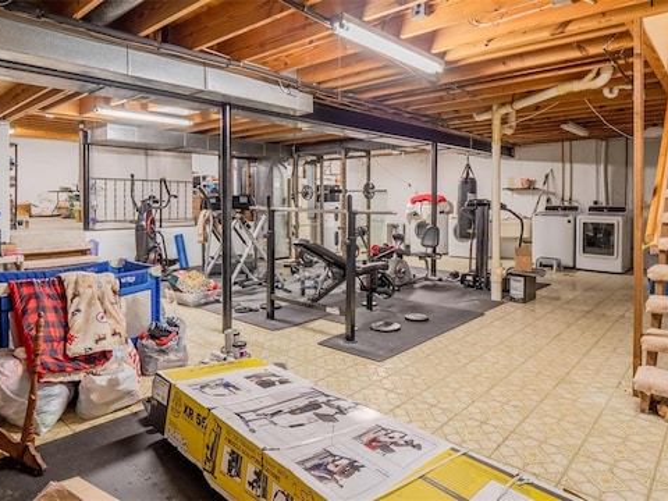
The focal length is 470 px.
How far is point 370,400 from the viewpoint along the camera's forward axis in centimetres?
307

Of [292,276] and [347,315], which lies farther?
[292,276]

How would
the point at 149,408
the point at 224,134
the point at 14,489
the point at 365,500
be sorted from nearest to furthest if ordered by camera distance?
1. the point at 365,500
2. the point at 14,489
3. the point at 149,408
4. the point at 224,134

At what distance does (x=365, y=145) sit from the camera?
343 inches

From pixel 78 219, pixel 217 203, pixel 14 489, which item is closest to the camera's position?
pixel 14 489

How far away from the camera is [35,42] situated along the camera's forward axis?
2741 millimetres

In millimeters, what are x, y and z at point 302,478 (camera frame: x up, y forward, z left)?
(-758, 1553, 104)

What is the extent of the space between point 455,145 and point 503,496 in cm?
719

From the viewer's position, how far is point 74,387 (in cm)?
290

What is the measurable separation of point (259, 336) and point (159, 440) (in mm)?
2013

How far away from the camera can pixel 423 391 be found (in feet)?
10.5

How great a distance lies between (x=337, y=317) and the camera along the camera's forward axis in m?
5.14

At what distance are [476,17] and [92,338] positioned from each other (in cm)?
325

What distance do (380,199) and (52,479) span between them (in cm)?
1075

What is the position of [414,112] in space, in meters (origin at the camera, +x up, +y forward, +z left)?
(1.89, 6.35, -1.09)

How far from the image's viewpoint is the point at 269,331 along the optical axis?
4.68m

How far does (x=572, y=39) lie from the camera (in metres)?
3.60

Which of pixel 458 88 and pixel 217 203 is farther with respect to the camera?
pixel 217 203

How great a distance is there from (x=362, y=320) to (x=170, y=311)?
208 cm

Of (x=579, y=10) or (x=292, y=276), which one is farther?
(x=292, y=276)

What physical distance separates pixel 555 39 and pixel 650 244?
171 centimetres

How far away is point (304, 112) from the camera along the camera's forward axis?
4692 mm

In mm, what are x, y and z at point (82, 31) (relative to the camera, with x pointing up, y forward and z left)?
(1391, 2962, 1594)
